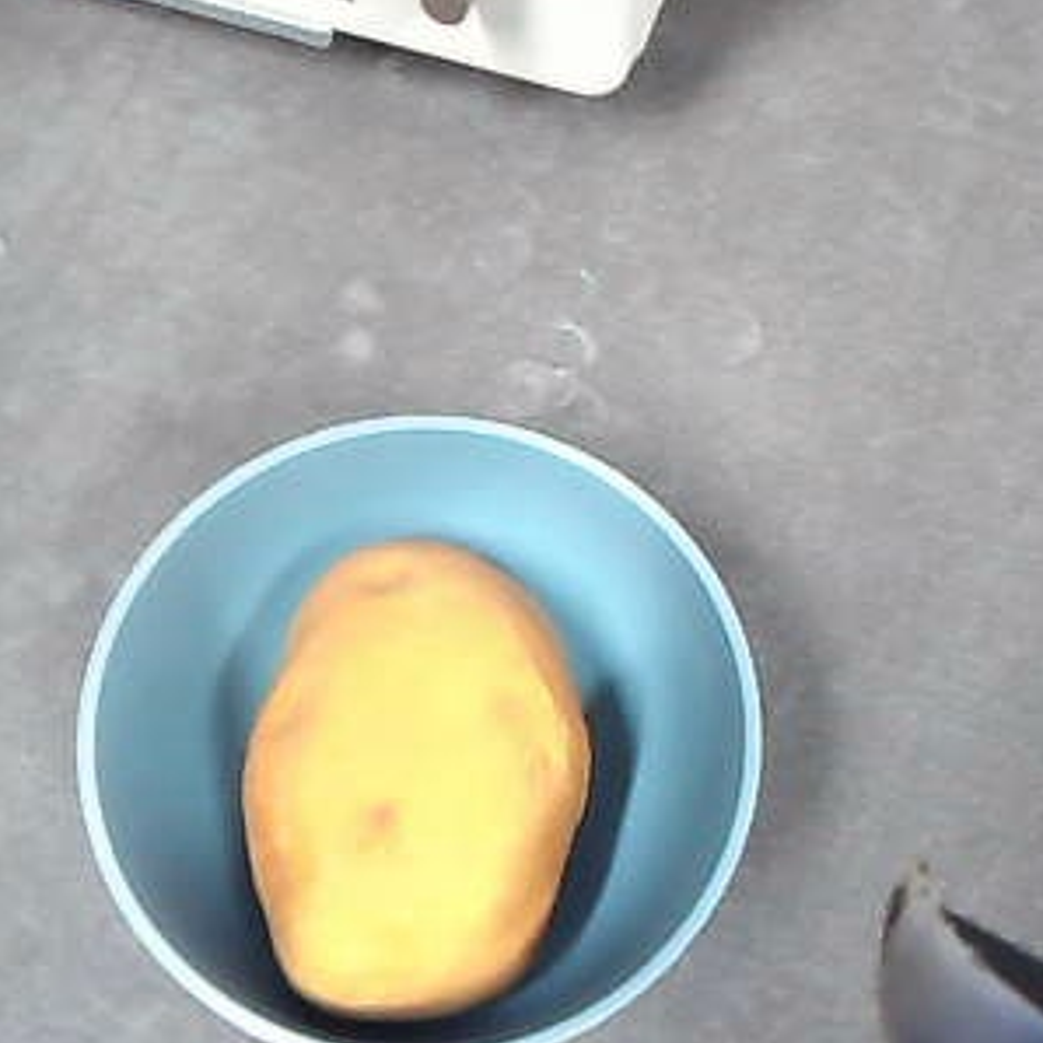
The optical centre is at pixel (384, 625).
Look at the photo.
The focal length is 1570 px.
Question: position of the potato wrt camera, x right, y down, z forward, units centimetres?
Answer: [0.6, 2.6, 27.3]

